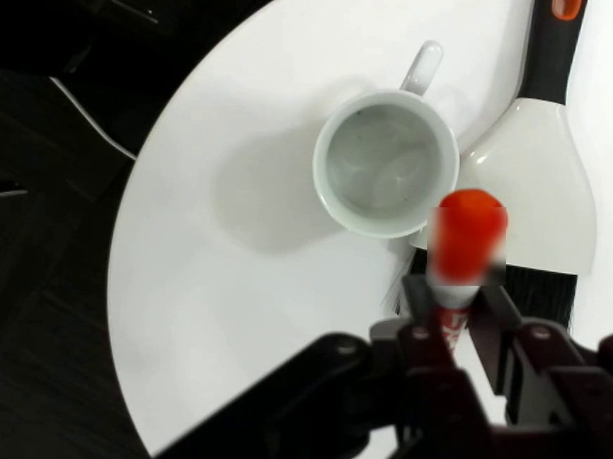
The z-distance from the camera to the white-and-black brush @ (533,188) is 41.6 cm.
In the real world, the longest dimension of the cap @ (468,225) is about 2.8 cm.
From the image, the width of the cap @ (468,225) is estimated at 1.8 cm.
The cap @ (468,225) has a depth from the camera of 13.5 cm.
